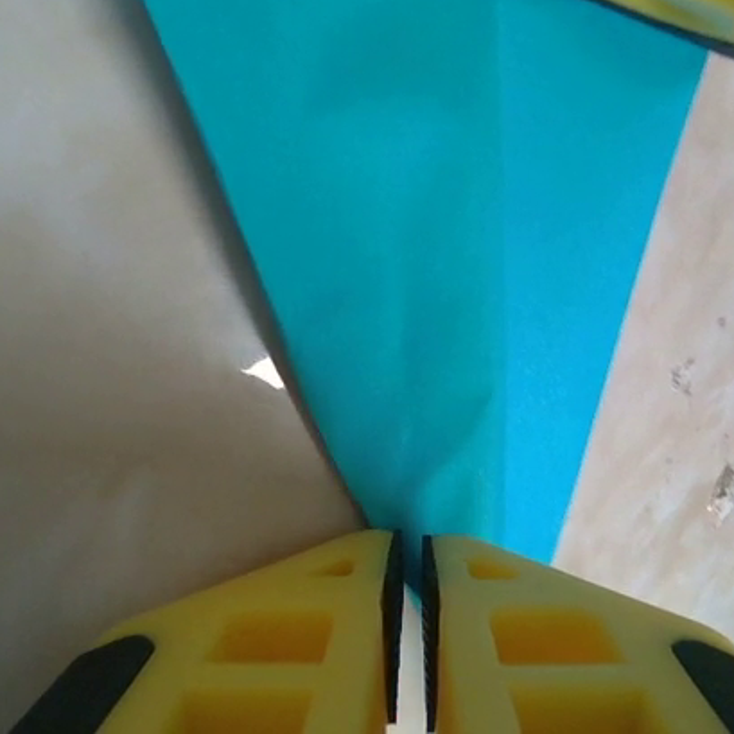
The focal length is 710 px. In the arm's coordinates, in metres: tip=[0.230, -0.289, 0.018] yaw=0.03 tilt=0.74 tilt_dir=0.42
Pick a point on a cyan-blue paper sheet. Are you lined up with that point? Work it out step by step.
Cyan-blue paper sheet: at (442, 133)
Where the gripper would land if it went straight down: (389, 550)
Error right in the picture ≈ 0.008 m
Error up in the picture ≈ 0.056 m
Picture right, in the arm's axes = (cos(yaw), sin(yaw)) = (cos(0.03), sin(0.03)) = (1.000, 0.030)
Picture up, in the arm's axes = (-sin(yaw), cos(yaw)) = (-0.030, 1.000)
Move = error right · picture right + error up · picture up = 0.008 · (1.000, 0.030) + 0.056 · (-0.030, 1.000) = (0.006, 0.056) m
Target = tip + move = (0.230, -0.289) + (0.006, 0.056) = (0.236, -0.233) m
Distance to move = √(0.006² + 0.056²) = 0.056 m
Lined up (within 0.02 m)? 0.056 ≥ 0.02, so no
